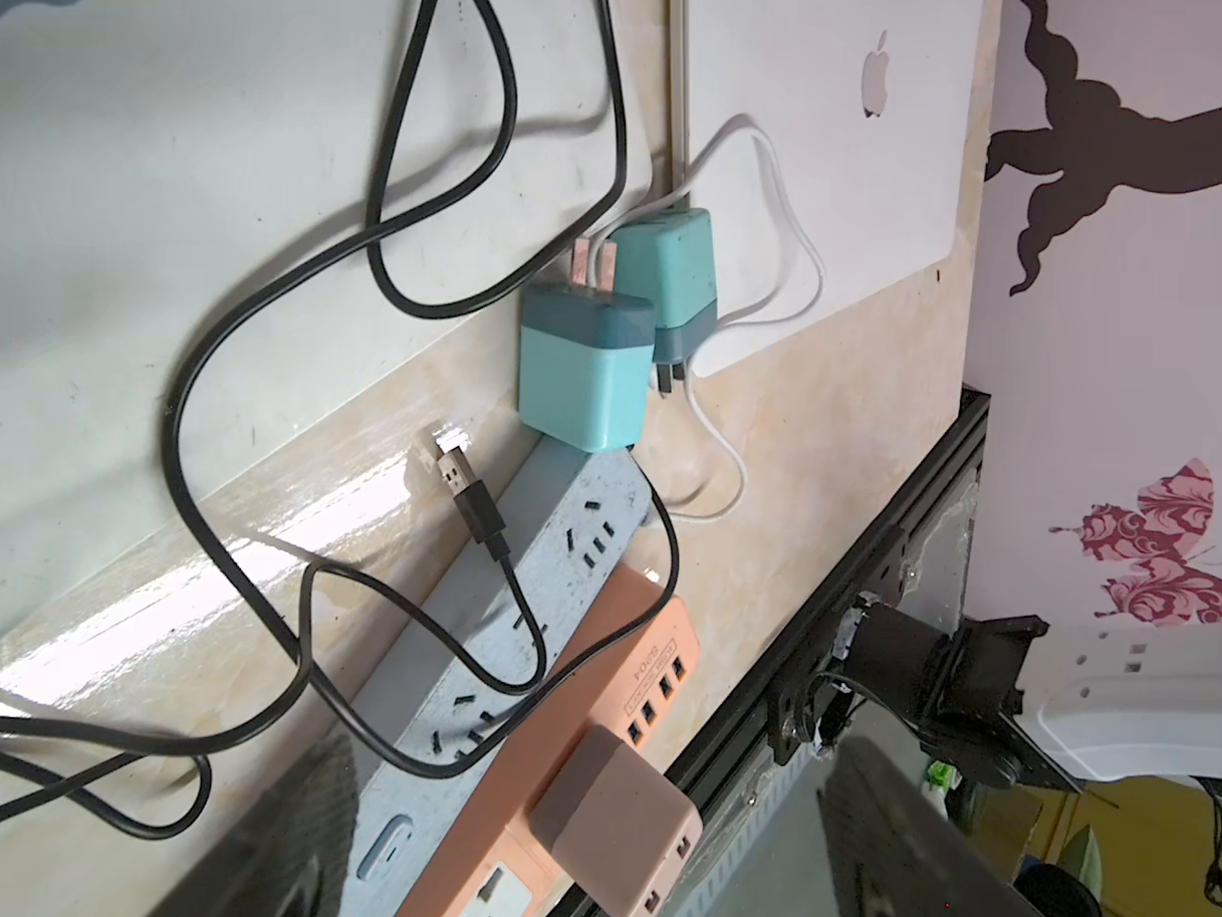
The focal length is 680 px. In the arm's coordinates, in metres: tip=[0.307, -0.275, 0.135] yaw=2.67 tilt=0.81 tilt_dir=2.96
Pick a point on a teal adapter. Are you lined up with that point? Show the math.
Teal adapter: pixel (584, 330)
Going straight down, the gripper lands at: (256, 522)
Error right in the image ≈ 0.092 m
Error up in the image ≈ 0.040 m
Image right, in the arm's axes = (cos(yaw), sin(yaw)) = (cos(2.67), sin(2.67)) = (-0.891, 0.454)
Image up, in the arm's axes = (-sin(yaw), cos(yaw)) = (-0.454, -0.891)
Move = error right × image right + error up × image up = 0.092 × (-0.891, 0.454) + 0.040 × (-0.454, -0.891) = (-0.100, 0.006) m
Goal = tip + move = (0.307, -0.275) + (-0.100, 0.006) = (0.207, -0.269) m
Length of the move = √((-0.100)² + 0.006²) = 0.100 m
Lined up (within 0.02 m)? 0.100 ≥ 0.02, so no
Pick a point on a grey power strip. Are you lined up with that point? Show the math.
Grey power strip: pixel (577, 497)
Going straight down, the gripper lands at: (256, 522)
Error right in the image ≈ 0.094 m
Error up in the image ≈ -0.014 m (as if seen from straight overhead; perspective puts the point's pixel above the landing spot)
Image right, in the arm's axes = (cos(yaw), sin(yaw)) = (cos(2.67), sin(2.67)) = (-0.891, 0.454)
Image up, in the arm's axes = (-sin(yaw), cos(yaw)) = (-0.454, -0.891)
Move = error right × image right + error up × image up = 0.094 × (-0.891, 0.454) + (-0.014) × (-0.454, -0.891) = (-0.077, 0.055) m
Goal = tip + move = (0.307, -0.275) + (-0.077, 0.055) = (0.230, -0.220) m
Length of the move = √((-0.077)² + 0.055²) = 0.095 m
Lined up (within 0.02 m)? 0.095 ≥ 0.02, so no
